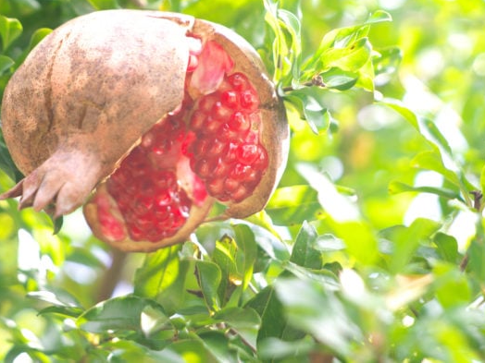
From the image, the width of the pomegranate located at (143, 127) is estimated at 9.2 cm.
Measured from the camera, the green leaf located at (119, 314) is 39.3 cm away.
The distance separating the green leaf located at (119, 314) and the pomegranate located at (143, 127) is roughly 6.1 cm.
